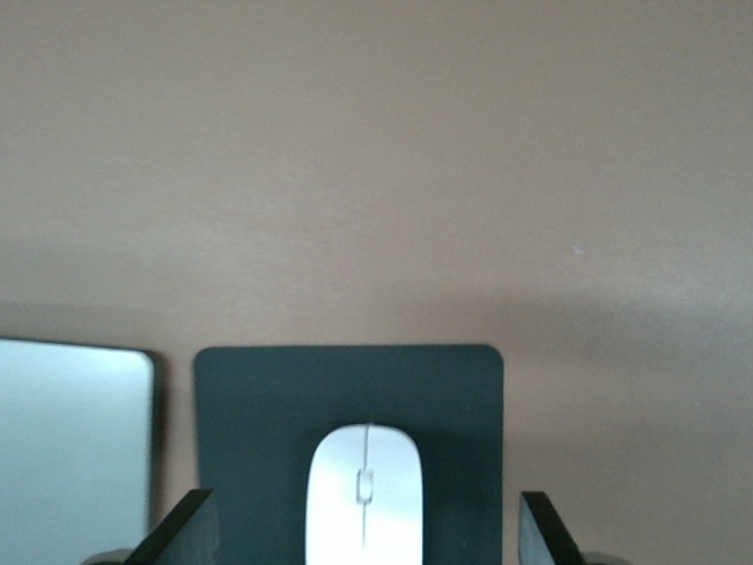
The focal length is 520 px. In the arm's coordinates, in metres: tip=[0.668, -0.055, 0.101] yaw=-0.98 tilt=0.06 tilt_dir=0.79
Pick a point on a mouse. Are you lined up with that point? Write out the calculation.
Mouse: pixel (364, 479)
Spot straight below the gripper: (382, 441)
Error right in the image ~ -0.009 m
Error up in the image ~ -0.018 m
Image right, in the arm's axes = (cos(yaw), sin(yaw)) = (cos(-0.98), sin(-0.98)) = (0.557, -0.830)
Image up, in the arm's axes = (-sin(yaw), cos(yaw)) = (0.830, 0.557)
Move = error right * image right + error up * image up = -0.009 * (0.557, -0.830) + (-0.018) * (0.830, 0.557) = (-0.020, -0.003) m
Goal = tip + move = (0.668, -0.055) + (-0.020, -0.003) = (0.648, -0.058) m
Distance to move = sqrt((-0.020)**2 + (-0.003)**2) = 0.02022 m
Lined up (within 0.02 m)? 0.02022 >= 0.02, so no
